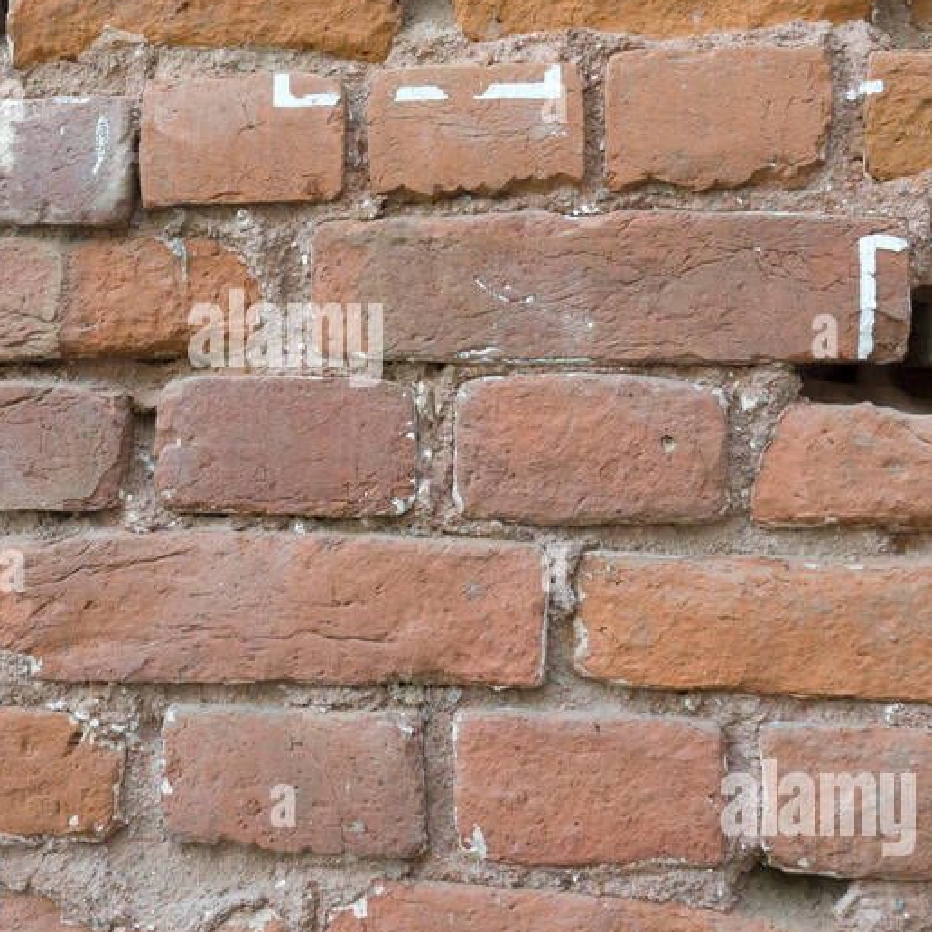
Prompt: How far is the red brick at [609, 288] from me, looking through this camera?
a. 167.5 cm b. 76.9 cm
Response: b. 76.9 cm

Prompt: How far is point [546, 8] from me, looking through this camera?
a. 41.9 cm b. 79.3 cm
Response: b. 79.3 cm

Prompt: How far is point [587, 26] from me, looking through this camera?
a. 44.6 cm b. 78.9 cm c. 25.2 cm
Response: b. 78.9 cm

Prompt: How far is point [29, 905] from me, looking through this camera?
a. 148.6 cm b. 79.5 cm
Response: b. 79.5 cm

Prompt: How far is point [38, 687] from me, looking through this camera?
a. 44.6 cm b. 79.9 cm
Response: b. 79.9 cm

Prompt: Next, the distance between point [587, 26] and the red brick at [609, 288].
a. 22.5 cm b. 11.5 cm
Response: b. 11.5 cm

